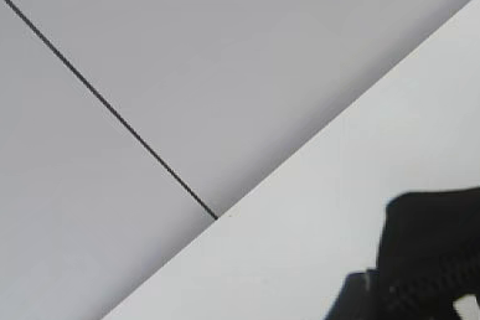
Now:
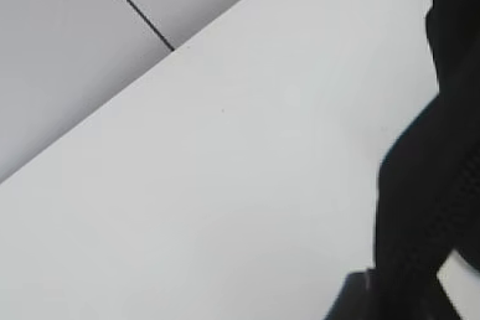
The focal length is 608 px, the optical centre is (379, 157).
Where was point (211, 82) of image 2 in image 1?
[252, 249]
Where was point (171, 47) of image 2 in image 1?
[215, 217]
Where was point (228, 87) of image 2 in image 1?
[269, 254]
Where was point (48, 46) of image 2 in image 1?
[106, 226]
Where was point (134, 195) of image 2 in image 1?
out of view
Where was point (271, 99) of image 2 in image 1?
[309, 266]
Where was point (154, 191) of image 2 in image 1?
out of view
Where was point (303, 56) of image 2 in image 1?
[337, 223]
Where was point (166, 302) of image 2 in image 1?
out of view
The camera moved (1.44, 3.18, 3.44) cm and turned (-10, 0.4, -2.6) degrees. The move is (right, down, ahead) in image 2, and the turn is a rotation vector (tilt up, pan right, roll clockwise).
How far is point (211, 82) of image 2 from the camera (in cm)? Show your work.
In image 1: (252, 249)
Lens distortion: small
With the camera's turn undone = (252, 249) rotated by (10, -0.4, 2.6) degrees = (247, 136)
Disparity in y = 136 - 82 = 54 px
Pixels from centre = 136 - 157 = -21 px
Depth = (focal length · move down - pixels from centre · move ahead) / disparity = (608 · 3.18 - (-21) · 3.44) / 54 = (1933.44 - (-72.24)) / 54 = 2005.68 / 54 = 37.1 cm
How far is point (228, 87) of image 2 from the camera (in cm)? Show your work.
In image 1: (269, 254)
Lens distortion: small
With the camera's turn undone = (269, 254) rotated by (10, -0.4, 2.6) degrees = (264, 142)
Disparity in y = 142 - 87 = 55 px
Pixels from centre = 142 - 157 = -15 px
Depth = (focal length · move down - pixels from centre · move ahead) / disparity = (608 · 3.18 - (-15) · 3.44) / 55 = (1933.44 - (-51.6)) / 55 = 1985.04 / 55 = 36.1 cm
